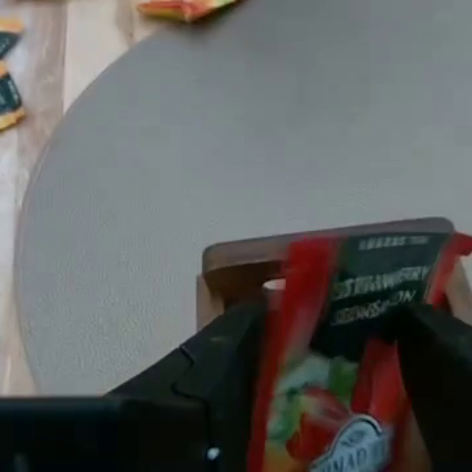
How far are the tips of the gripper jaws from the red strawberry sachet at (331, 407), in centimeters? 2.3 centimeters.
